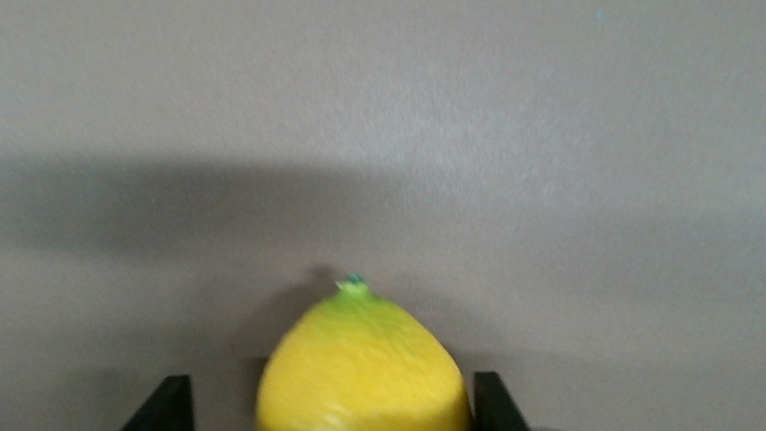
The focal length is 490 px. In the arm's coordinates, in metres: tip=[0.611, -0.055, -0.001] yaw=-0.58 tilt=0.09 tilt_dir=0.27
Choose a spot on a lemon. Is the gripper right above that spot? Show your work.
Lemon: pixel (364, 406)
Where the gripper would land: (334, 382)
Offset right in the picture ≈ 0.007 m
Offset up in the picture ≈ 0.013 m (measured parallel to the ground, though from here the point appears below the landing spot)
Picture right, in the arm's axes = (cos(yaw), sin(yaw)) = (cos(-0.58), sin(-0.58)) = (0.836, -0.548)
Picture up, in the arm's axes = (-sin(yaw), cos(yaw)) = (0.548, 0.836)
Move = offset right * picture right + offset up * picture up = 0.007 * (0.836, -0.548) + 0.013 * (0.548, 0.836) = (0.013, 0.007) m
Target = tip + move = (0.611, -0.055) + (0.013, 0.007) = (0.624, -0.048) m
Distance to move = sqrt(0.013^2 + 0.007^2) = 0.015 m
Lined up (within 0.02 m)? 0.015 < 0.02, so yes
